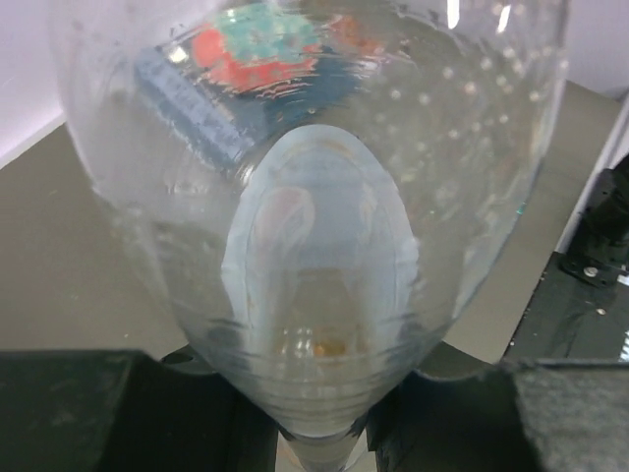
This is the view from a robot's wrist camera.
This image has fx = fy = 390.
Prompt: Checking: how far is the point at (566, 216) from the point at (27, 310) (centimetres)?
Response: 72.6 cm

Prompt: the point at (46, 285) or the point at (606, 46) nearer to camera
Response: The point at (46, 285)

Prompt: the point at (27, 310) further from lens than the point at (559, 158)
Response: No

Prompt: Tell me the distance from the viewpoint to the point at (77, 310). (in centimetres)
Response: 46.4 cm

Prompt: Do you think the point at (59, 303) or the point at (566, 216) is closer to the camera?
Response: The point at (59, 303)

